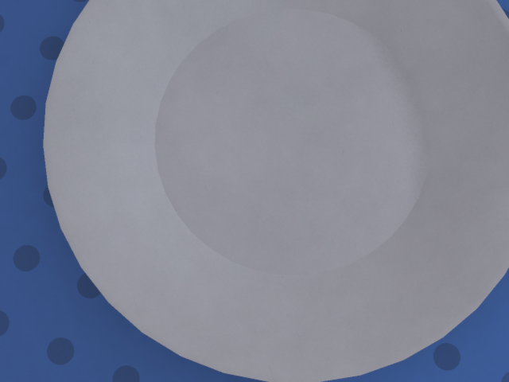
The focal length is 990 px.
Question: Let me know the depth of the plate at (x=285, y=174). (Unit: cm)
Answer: 42.9 centimetres

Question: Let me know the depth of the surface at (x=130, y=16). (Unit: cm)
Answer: 43.3 centimetres

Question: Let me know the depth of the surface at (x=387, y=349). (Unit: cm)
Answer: 39.8 centimetres

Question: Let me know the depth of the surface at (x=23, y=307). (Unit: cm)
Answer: 42.0 centimetres

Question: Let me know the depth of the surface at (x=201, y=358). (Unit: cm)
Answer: 39.6 centimetres

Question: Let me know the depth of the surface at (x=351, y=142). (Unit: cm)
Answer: 43.2 centimetres

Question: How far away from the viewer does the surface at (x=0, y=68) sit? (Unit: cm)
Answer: 44.3 centimetres

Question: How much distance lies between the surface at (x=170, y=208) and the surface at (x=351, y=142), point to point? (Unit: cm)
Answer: 8.4 centimetres

